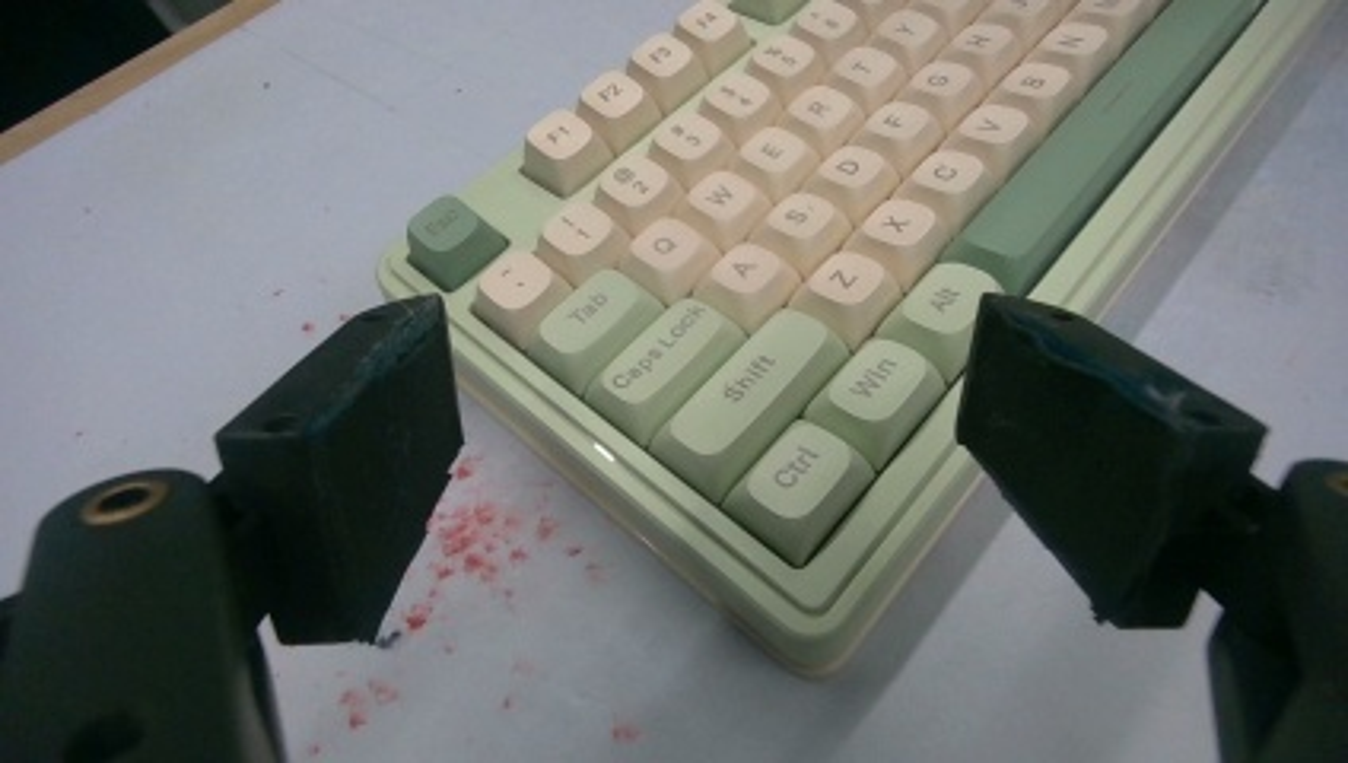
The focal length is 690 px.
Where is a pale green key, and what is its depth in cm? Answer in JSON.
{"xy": [805, 481], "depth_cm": 11.9}
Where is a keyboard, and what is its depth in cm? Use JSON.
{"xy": [840, 163], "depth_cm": 16.0}
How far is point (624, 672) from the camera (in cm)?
13.4
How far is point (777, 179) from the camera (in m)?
0.16
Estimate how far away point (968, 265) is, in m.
0.14
